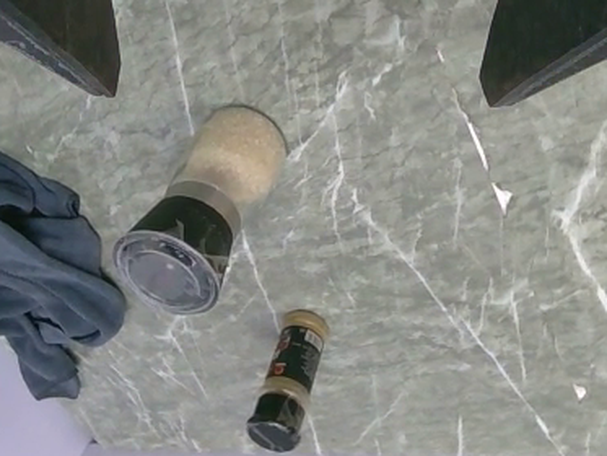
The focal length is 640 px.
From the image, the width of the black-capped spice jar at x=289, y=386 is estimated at 4 cm.
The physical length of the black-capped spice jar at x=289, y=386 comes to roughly 11 cm.
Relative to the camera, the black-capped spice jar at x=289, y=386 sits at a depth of 47 cm.
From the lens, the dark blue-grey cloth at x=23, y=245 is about 51 cm away.
